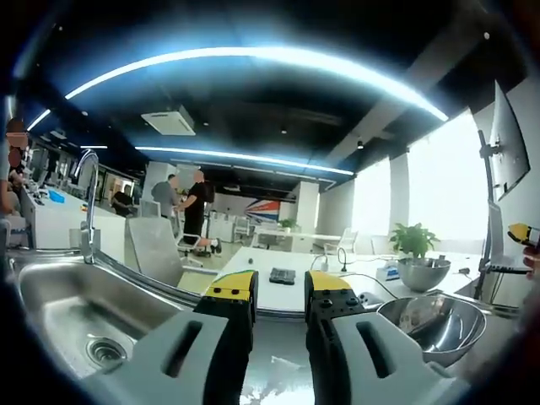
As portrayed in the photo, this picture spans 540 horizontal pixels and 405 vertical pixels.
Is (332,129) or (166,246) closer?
(166,246)

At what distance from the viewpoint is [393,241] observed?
101.0 cm

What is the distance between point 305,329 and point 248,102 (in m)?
3.158

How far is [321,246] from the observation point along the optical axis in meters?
3.898

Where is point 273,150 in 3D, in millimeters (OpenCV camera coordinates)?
(-41, -1085, 4469)

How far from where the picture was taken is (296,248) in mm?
3580

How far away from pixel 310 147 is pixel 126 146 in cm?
556.6

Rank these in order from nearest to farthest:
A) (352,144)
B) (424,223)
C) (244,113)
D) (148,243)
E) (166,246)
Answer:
(148,243)
(166,246)
(424,223)
(244,113)
(352,144)

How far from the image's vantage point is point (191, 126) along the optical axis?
3.197 metres

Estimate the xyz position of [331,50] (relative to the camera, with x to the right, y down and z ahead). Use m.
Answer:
(0.701, -1.795, 1.623)

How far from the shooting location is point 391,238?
104.7 centimetres

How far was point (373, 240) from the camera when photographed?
3.683 m

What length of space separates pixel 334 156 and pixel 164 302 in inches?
182.15

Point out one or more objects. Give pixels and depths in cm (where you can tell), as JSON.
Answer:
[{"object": "white table", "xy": [261, 291]}, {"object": "steel counter", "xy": [279, 367]}, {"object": "sink", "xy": [59, 308]}, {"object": "potted plant", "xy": [413, 240], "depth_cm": 87.3}, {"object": "bowl", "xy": [434, 326]}]

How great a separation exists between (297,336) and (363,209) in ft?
15.869

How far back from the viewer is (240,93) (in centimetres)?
255.6

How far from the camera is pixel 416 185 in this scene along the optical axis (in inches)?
103.75

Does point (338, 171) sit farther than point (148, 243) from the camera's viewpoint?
Yes
